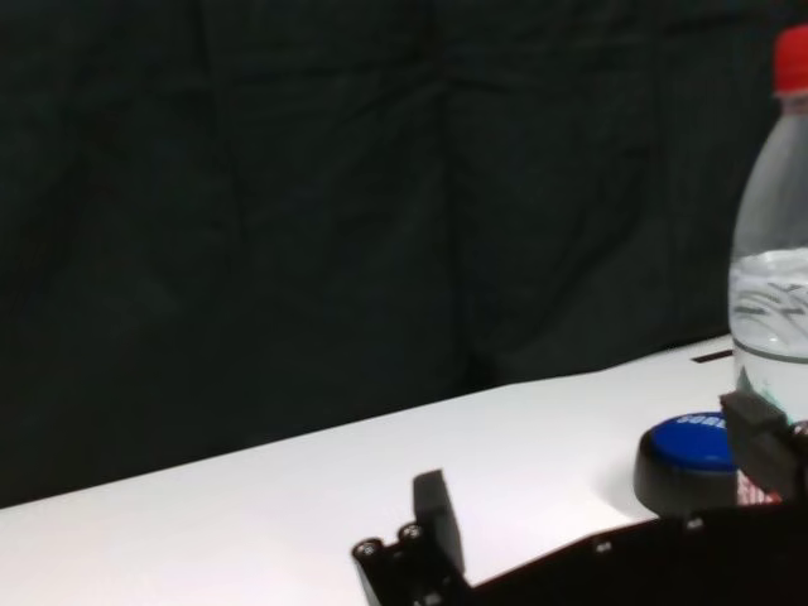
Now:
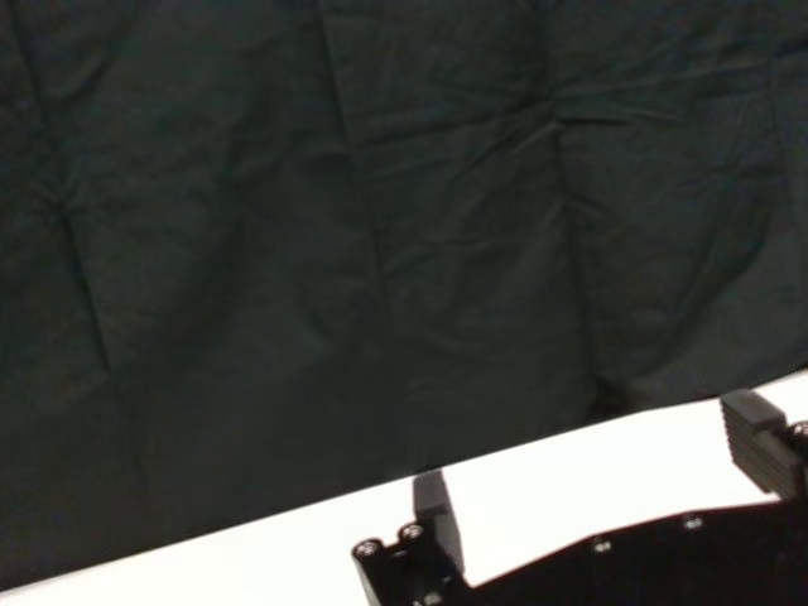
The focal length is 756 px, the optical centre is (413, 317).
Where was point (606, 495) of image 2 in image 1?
[463, 470]
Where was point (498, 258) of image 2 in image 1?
[372, 220]
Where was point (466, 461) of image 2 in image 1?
[328, 430]
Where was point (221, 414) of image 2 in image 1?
[53, 371]
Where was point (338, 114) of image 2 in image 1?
[202, 46]
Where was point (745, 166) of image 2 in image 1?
[624, 145]
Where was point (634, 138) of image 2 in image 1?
[518, 107]
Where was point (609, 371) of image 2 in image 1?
[479, 344]
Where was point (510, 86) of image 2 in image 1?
[394, 38]
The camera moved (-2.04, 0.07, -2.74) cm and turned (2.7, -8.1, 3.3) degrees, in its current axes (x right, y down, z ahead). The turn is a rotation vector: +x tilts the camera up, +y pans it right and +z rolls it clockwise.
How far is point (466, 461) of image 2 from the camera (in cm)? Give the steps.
Same point in image 1: (328, 430)
Lens distortion: small
Corrected for the turn = (328, 430) rotated by (-2.7, 8.1, -3.3) degrees = (443, 468)
Parallax in x = 443 - 466 = -23 px
Pixels from centre = 443 - 413 = 30 px
Depth = (focal length * move right - pixels from centre * move ahead) / parallax = (756 * (-2.04) - 30 * (-2.74)) / (-23) = (-1542.24 - (-82.2)) / (-23) = -1460.04 / (-23) = 63.5 cm
